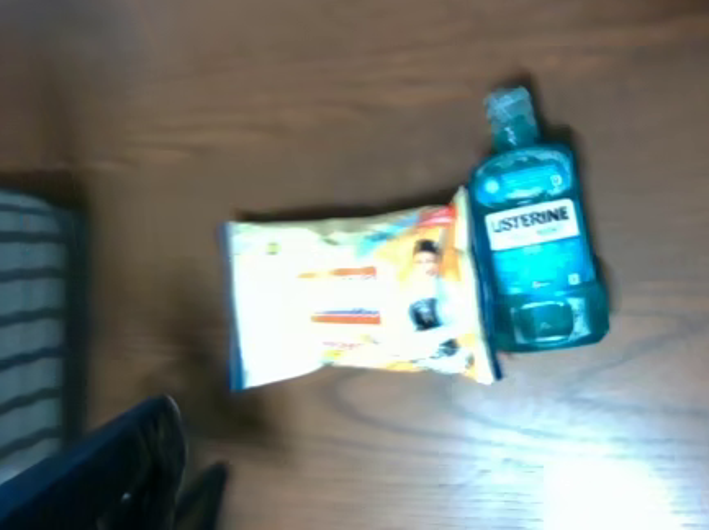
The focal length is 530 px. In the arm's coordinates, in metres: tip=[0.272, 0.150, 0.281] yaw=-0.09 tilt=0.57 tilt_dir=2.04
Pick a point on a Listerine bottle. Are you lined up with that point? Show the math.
Listerine bottle: pixel (546, 306)
Where the gripper would land: (564, 307)
Error right in the picture ≈ -0.012 m
Error up in the picture ≈ 0.000 m
Picture right, in the arm's axes = (cos(yaw), sin(yaw)) = (cos(-0.09), sin(-0.09)) = (0.996, -0.090)
Picture up, in the arm's axes = (-sin(yaw), cos(yaw)) = (0.090, 0.996)
Move = error right × picture right + error up × picture up = -0.012 × (0.996, -0.090) + 0.000 × (0.090, 0.996) = (-0.012, 0.001) m
New position = tip + move = (0.272, 0.150) + (-0.012, 0.001) = (0.260, 0.151) m
Distance to move = √((-0.012)² + 0.001²) = 0.012 m
Lined up (within 0.02 m)? 0.012 < 0.02, so yes
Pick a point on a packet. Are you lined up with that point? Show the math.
Packet: pixel (352, 287)
Where the gripper would land: (564, 307)
Error right in the picture ≈ -0.143 m
Error up in the picture ≈ 0.010 m
Picture right, in the arm's axes = (cos(yaw), sin(yaw)) = (cos(-0.09), sin(-0.09)) = (0.996, -0.090)
Picture up, in the arm's axes = (-sin(yaw), cos(yaw)) = (0.090, 0.996)
Move = error right × picture right + error up × picture up = -0.143 × (0.996, -0.090) + 0.010 × (0.090, 0.996) = (-0.142, 0.023) m
New position = tip + move = (0.272, 0.150) + (-0.142, 0.023) = (0.130, 0.173) m
Distance to move = √((-0.142)² + 0.023²) = 0.144 m
Lined up (within 0.02 m)? 0.144 ≥ 0.02, so no
